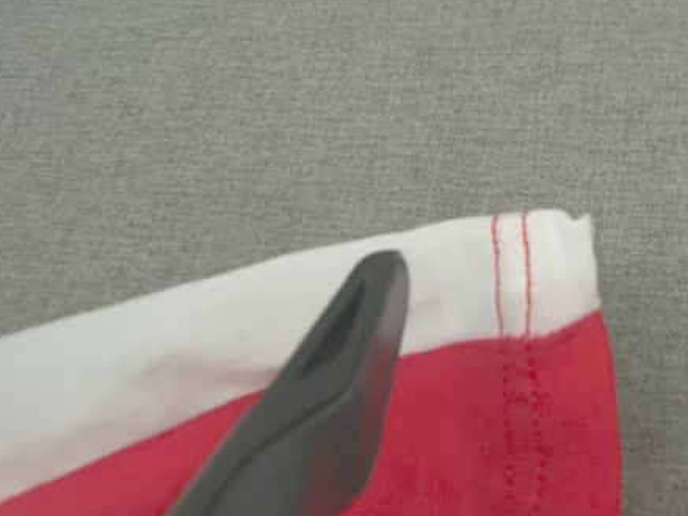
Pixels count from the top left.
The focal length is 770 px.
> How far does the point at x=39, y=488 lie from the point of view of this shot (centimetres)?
16.4 centimetres.
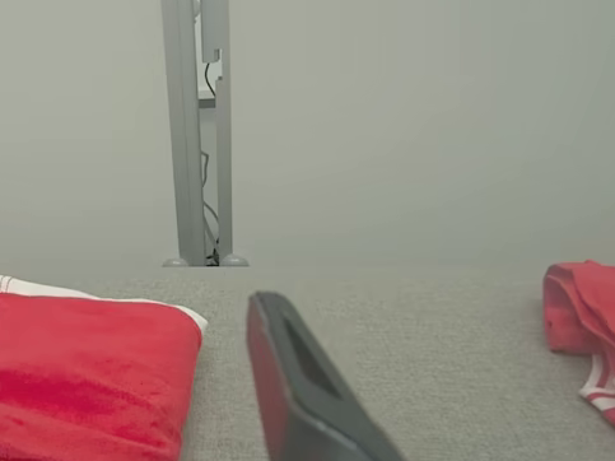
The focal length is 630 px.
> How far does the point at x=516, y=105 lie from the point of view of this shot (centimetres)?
78.4 centimetres.
